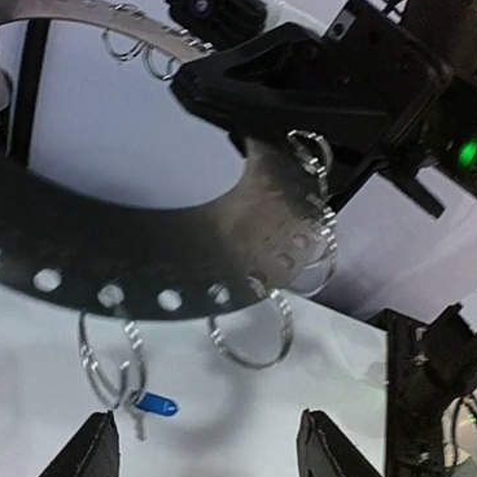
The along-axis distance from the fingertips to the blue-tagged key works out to 23.1 centimetres.
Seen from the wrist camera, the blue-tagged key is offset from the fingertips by 4.6 centimetres to the left.
